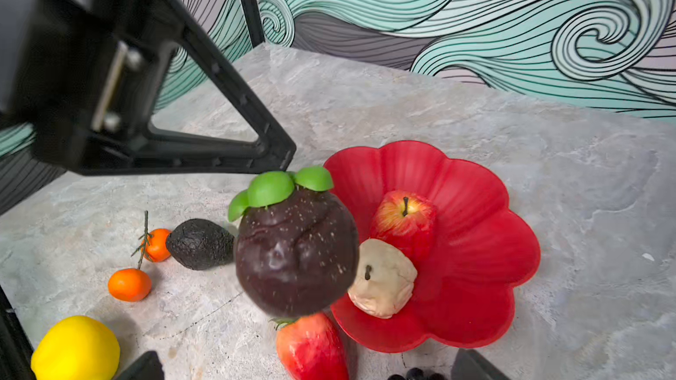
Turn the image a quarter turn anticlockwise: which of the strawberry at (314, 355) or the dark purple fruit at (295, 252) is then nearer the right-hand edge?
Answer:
the strawberry
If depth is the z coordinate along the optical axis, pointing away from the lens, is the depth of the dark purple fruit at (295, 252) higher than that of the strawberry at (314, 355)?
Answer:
no
